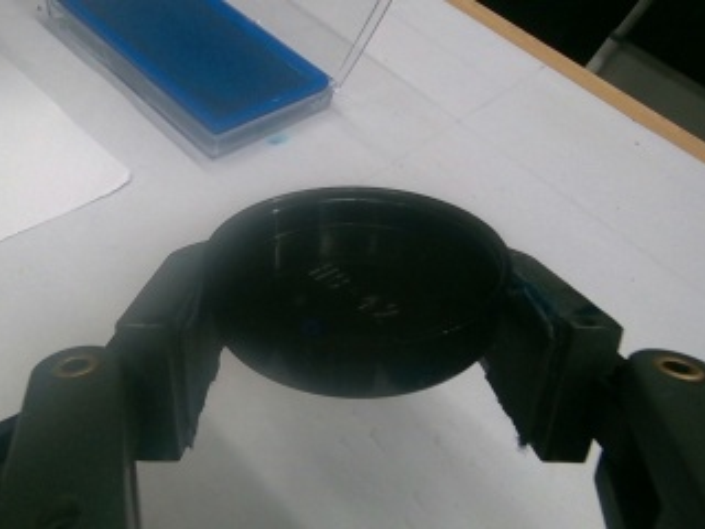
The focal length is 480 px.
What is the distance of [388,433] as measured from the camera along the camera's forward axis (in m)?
0.164

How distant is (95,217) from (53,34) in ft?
0.432

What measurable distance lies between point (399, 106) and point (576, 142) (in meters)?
0.128

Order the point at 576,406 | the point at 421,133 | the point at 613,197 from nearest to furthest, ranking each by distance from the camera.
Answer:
the point at 576,406 < the point at 421,133 < the point at 613,197

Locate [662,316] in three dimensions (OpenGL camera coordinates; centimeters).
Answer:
(15.1, -2.5, -24.9)

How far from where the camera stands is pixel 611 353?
7.3cm

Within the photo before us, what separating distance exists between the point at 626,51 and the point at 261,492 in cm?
168.1

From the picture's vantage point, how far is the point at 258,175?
0.723 ft

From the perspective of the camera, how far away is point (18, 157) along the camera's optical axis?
7.18 inches

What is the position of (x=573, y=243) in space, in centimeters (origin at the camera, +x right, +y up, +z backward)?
(11.6, 1.1, -26.4)

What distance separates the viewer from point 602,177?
31.6 centimetres

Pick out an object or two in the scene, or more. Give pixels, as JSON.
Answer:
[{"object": "round black cap", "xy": [358, 289]}]

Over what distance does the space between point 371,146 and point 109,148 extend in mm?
132

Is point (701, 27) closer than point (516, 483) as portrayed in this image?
No

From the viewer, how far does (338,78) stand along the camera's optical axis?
0.292 metres

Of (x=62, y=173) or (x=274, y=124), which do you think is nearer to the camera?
(x=62, y=173)

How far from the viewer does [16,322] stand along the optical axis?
14.4 cm

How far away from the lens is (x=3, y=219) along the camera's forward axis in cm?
16.4
